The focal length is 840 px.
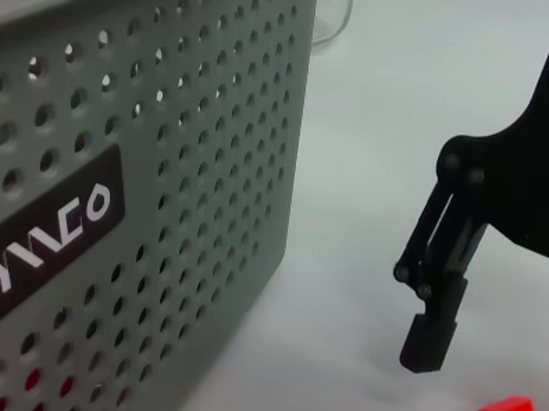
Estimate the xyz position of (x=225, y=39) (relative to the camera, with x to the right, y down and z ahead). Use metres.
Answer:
(-0.013, -0.046, 0.231)

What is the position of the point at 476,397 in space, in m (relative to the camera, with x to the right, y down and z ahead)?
(0.071, 0.067, 0.298)

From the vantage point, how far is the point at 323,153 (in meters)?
0.446

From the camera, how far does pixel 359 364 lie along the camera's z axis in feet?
1.016

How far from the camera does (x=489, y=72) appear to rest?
0.557 m

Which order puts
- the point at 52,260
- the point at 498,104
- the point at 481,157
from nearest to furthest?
the point at 52,260
the point at 481,157
the point at 498,104

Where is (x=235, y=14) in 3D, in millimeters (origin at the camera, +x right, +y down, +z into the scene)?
(-11, -54, 237)

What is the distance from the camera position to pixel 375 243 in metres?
0.376

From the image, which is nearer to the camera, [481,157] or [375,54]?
[481,157]

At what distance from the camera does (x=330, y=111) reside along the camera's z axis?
0.491 metres

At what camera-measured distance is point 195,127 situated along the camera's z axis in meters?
0.229

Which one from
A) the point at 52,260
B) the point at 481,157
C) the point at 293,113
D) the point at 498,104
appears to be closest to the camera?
the point at 52,260

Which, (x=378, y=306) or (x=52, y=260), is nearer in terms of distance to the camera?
(x=52, y=260)

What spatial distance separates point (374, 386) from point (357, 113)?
0.225m

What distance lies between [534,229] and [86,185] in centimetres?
12.1

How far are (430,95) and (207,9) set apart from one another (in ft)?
1.063

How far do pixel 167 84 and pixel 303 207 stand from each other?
197mm

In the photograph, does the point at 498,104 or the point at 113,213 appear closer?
the point at 113,213

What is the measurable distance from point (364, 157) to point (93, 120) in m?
0.273

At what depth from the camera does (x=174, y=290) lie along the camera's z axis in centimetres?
24.5

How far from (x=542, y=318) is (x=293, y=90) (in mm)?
139

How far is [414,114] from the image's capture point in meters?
0.494

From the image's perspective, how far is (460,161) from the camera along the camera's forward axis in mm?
244
